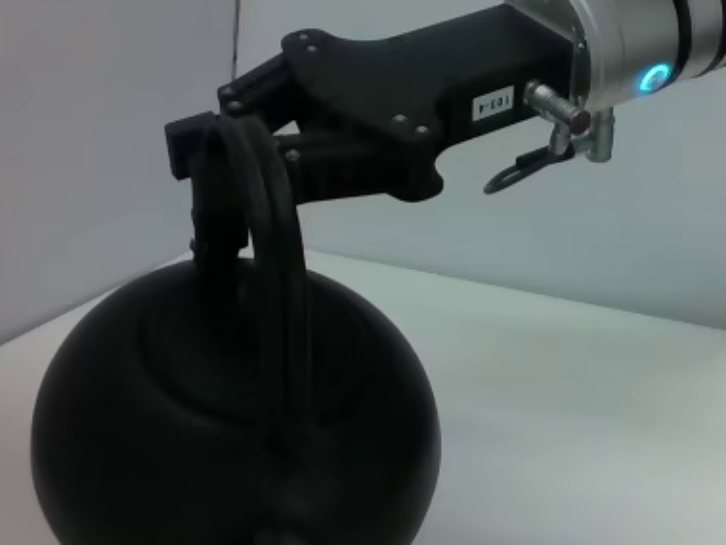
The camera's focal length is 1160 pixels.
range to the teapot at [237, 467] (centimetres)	32.9
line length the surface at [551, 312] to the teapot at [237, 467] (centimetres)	52.0
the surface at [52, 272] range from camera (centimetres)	72.0
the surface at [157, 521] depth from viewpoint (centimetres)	32.8
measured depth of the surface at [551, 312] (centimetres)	82.0
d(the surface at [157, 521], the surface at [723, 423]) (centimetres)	42.0
